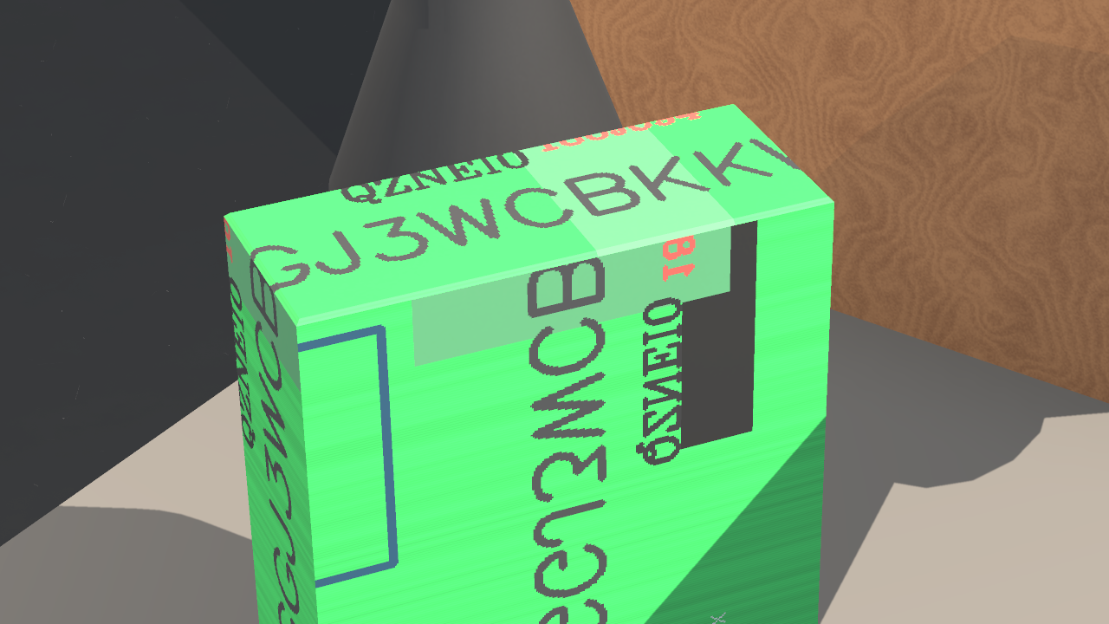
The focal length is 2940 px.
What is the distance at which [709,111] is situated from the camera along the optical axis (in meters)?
0.500

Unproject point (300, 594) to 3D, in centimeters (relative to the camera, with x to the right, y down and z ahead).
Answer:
(-4.2, 4.6, 48.3)

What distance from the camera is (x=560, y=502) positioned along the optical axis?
48.3 cm

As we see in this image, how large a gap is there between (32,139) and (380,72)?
6.162 ft

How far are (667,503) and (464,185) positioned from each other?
0.064 m

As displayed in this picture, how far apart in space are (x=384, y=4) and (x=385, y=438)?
2137 mm

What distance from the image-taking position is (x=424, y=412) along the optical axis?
0.463 meters

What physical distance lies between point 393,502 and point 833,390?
29.6 centimetres

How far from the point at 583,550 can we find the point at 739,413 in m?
0.035

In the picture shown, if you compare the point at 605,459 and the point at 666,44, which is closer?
the point at 605,459

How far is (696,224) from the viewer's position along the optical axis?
468 millimetres

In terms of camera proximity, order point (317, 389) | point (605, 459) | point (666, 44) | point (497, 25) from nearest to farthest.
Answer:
point (317, 389) < point (605, 459) < point (497, 25) < point (666, 44)

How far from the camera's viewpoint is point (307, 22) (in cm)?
254.9

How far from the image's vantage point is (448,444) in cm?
46.8

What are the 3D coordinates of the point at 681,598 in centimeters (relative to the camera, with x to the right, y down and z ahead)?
(2.2, 4.9, 50.4)

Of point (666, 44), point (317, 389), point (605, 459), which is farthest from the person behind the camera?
point (666, 44)

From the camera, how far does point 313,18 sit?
255.5cm

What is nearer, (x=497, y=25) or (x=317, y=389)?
(x=317, y=389)

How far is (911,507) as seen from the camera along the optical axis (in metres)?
0.705

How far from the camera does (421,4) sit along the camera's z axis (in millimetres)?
529

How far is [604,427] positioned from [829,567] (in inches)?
8.58

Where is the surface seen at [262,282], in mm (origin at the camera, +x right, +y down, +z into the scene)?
(-46, -5, 459)
